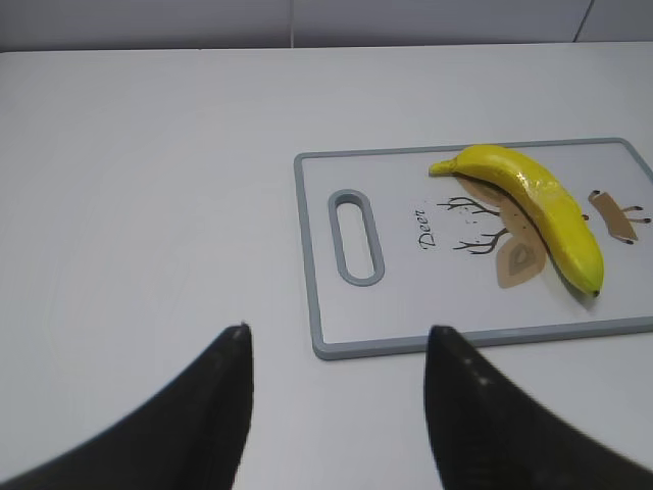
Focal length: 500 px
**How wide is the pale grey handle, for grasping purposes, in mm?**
Something like 40mm.

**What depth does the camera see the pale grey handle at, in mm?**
Close to 485mm.

